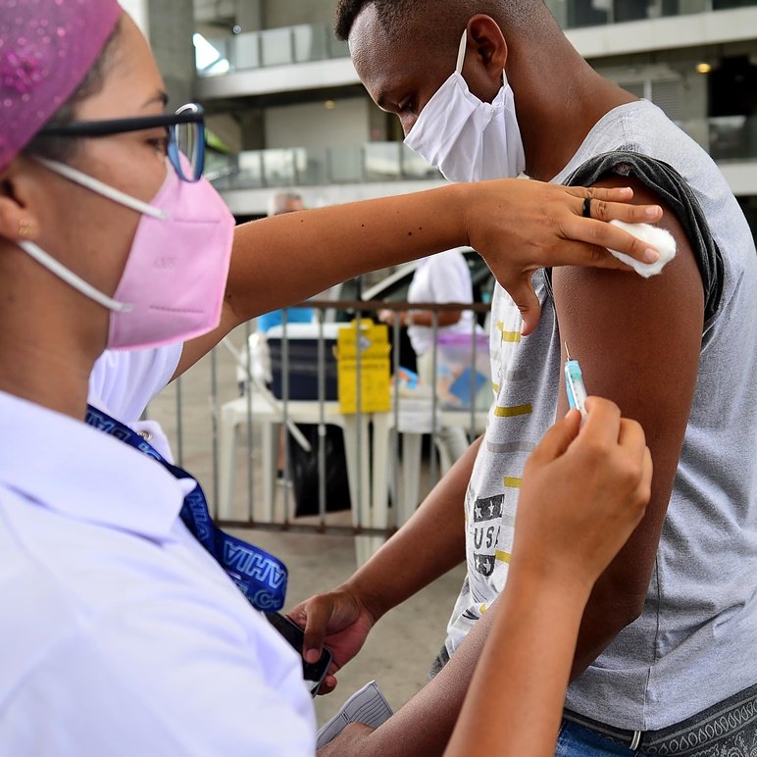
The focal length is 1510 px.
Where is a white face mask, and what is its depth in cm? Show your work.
Pixel: (469, 131)
Endpoints: (434, 93), (513, 177)
Span in pixels = sqrt((513 - 434)**2 + (177 - 93)**2) = 115 px
Actual span ~ 9.1 cm
Distance from the camera = focal length * actual span / span in pixels = 1510 * 9.1 / 115 = 119.5 cm
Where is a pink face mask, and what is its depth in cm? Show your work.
Pixel: (161, 262)
Endpoints: (166, 162), (166, 342)
Span in pixels = 342 - 162 = 180 px
Actual span ~ 10.0 cm
Distance from the camera = focal length * actual span / span in pixels = 1510 * 10.0 / 180 = 83.9 cm
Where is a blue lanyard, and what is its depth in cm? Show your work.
Pixel: (198, 521)
Endpoints: (88, 405), (282, 603)
Span in pixels = sqrt((282 - 88)**2 + (603 - 405)**2) = 277 px
Actual span ~ 16.2 cm
Distance from the camera = focal length * actual span / span in pixels = 1510 * 16.2 / 277 = 88.3 cm
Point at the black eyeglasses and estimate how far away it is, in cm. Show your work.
Pixel: (173, 125)
Endpoints: (42, 127), (203, 141)
Span in pixels = sqrt((203 - 42)**2 + (141 - 127)**2) = 162 px
Actual span ~ 9.0 cm
Distance from the camera = focal length * actual span / span in pixels = 1510 * 9.0 / 162 = 83.9 cm
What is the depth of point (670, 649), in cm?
102.2
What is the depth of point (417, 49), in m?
1.178
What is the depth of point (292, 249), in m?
1.097
